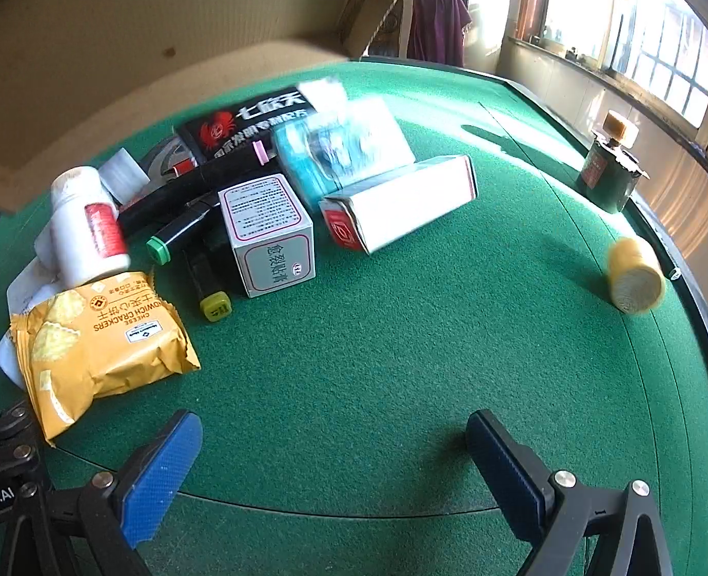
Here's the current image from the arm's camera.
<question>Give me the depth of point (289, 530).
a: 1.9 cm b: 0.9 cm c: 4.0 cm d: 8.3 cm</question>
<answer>d</answer>
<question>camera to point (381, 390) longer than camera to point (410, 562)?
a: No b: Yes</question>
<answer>b</answer>
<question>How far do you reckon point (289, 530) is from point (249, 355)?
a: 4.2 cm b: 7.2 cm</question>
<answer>b</answer>
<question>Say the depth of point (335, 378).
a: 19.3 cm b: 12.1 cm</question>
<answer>b</answer>
